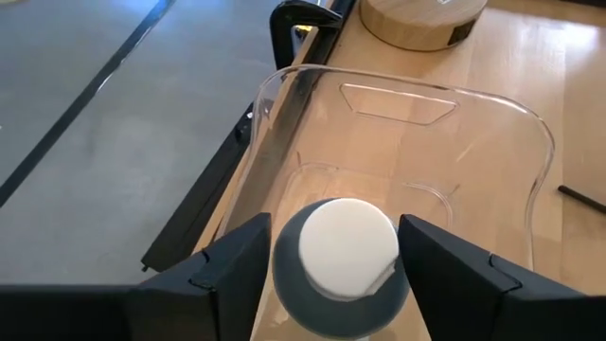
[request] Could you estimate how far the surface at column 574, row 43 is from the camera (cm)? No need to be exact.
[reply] 34
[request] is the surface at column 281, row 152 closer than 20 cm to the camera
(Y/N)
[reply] N
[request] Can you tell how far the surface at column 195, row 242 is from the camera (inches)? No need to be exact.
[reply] 24
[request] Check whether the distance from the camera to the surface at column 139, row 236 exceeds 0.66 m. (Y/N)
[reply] Y
